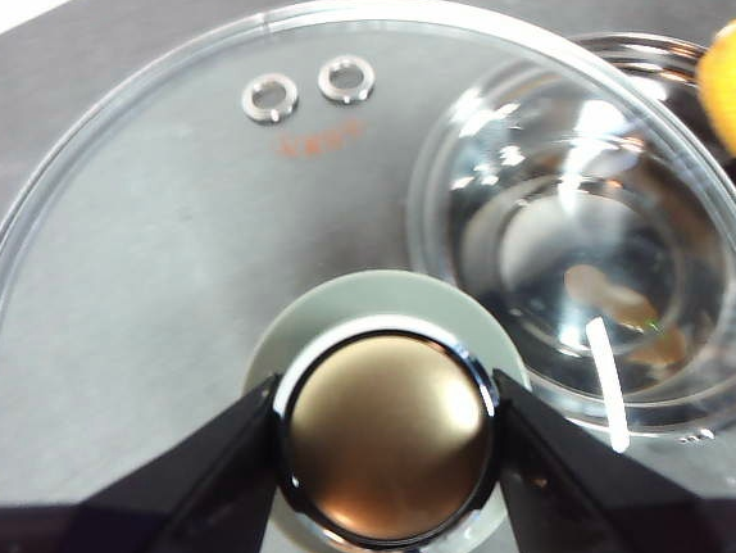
Now find how far the spot at pixel (414, 18) is from the spot at pixel (154, 417).
[A] 202 millimetres
[B] 389 millimetres
[B] 389 millimetres
Which is the more distant of the spot at pixel (419, 318) and the spot at pixel (154, 417)?
[A] the spot at pixel (154, 417)
[B] the spot at pixel (419, 318)
[A] the spot at pixel (154, 417)
What distance separates the spot at pixel (462, 409) from the camera?
[A] 221 millimetres
[B] 113 millimetres
[C] 841 millimetres
[D] 431 millimetres
[B] 113 millimetres
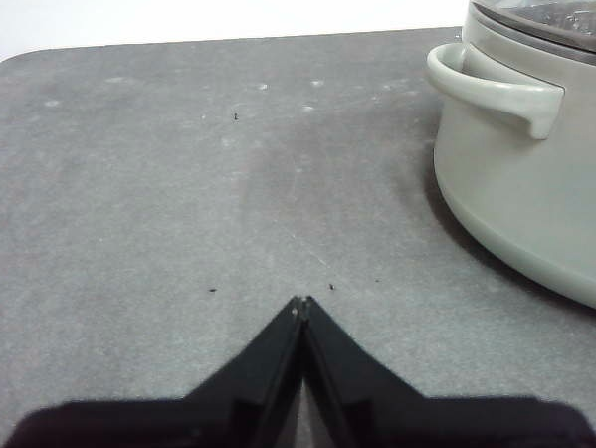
Now find how far the spot at pixel (193, 373) is from the spot at pixel (35, 326).
[A] 101 millimetres
[B] 436 millimetres
[C] 905 millimetres
[D] 210 millimetres
[A] 101 millimetres
Which is the more distant of the spot at pixel (250, 265) and the spot at pixel (496, 373)?
[A] the spot at pixel (496, 373)
[B] the spot at pixel (250, 265)
[B] the spot at pixel (250, 265)
What distance separates the spot at pixel (35, 326) from the camera?
[A] 1191 millimetres
[B] 556 millimetres
[C] 2553 millimetres
[D] 259 millimetres
[D] 259 millimetres
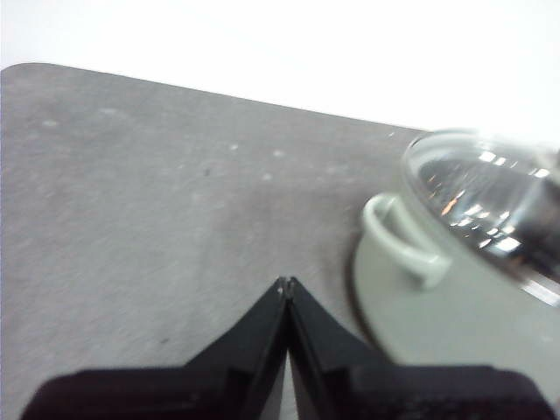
Now find how far the spot at pixel (31, 290) is from the spot at pixel (93, 241).
[A] 43 millimetres
[B] 112 millimetres
[C] 69 millimetres
[D] 181 millimetres
[C] 69 millimetres
Which is the more distant of the spot at pixel (31, 290) and the spot at pixel (304, 340)?
[A] the spot at pixel (304, 340)
[B] the spot at pixel (31, 290)
[B] the spot at pixel (31, 290)
What distance separates the spot at pixel (269, 402) from the camera?
[A] 43 millimetres
[B] 91 millimetres
[B] 91 millimetres
